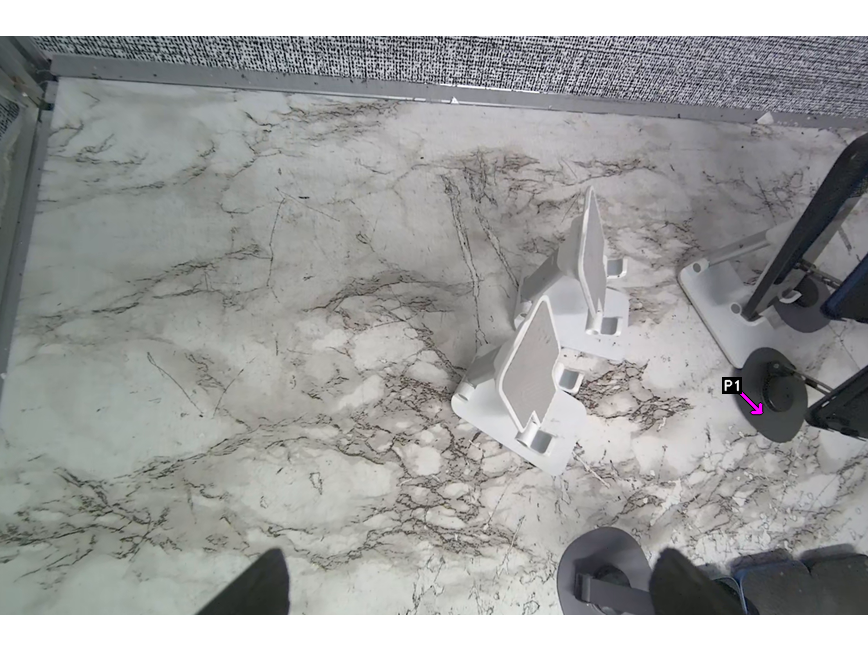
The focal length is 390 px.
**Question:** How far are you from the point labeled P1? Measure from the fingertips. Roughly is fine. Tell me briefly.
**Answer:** The point labeled P1 is 40 cm away.

